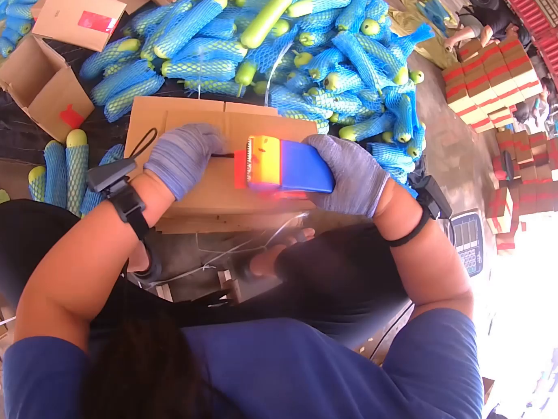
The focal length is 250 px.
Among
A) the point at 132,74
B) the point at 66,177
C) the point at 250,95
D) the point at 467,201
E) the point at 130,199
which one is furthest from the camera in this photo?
the point at 467,201

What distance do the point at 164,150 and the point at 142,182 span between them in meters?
0.050

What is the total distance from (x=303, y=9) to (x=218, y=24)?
0.910ft

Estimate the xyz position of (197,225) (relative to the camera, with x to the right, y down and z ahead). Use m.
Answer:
(-0.235, 0.047, 0.689)

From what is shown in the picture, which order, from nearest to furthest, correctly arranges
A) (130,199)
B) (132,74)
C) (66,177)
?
(130,199) → (66,177) → (132,74)

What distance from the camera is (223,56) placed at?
655 mm

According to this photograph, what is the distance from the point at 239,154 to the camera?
0.987 ft

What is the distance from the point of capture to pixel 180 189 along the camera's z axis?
0.309 metres

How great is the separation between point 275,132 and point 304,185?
6.45 inches

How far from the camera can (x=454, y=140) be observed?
55.32 inches

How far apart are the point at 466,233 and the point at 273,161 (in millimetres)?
773

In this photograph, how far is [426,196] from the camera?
32.6 cm

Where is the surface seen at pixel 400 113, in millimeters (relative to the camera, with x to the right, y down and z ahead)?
(479, -364, 835)

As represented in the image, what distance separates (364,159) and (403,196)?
78 mm

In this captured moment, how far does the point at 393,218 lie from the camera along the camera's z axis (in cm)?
31.5

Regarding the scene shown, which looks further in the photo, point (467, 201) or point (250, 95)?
point (467, 201)

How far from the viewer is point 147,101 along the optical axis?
558 millimetres

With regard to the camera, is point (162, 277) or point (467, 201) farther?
point (467, 201)

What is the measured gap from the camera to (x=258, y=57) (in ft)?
2.278

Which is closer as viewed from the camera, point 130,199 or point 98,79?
point 130,199

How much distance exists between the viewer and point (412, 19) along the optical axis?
130.3 cm

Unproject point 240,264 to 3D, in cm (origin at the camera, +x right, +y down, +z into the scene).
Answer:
(-11.5, 16.7, 73.3)

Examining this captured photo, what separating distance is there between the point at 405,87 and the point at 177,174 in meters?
1.000
